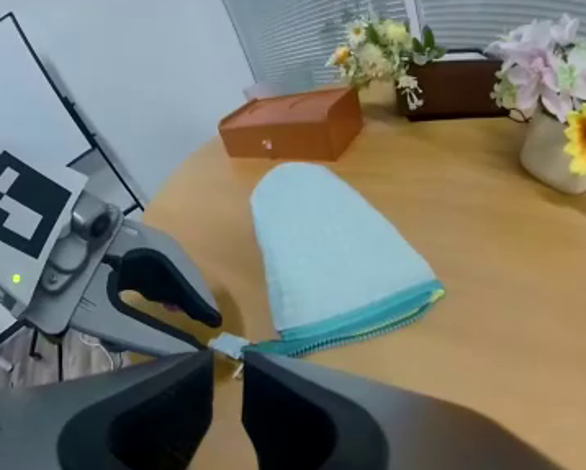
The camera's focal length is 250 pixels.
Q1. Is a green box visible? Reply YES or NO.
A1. NO

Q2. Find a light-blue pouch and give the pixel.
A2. x=336, y=253

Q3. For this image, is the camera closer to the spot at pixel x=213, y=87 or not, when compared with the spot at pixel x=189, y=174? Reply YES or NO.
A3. NO

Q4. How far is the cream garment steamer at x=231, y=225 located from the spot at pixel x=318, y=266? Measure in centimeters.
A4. not in frame

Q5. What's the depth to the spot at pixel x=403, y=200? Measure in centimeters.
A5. 29.9 centimetres

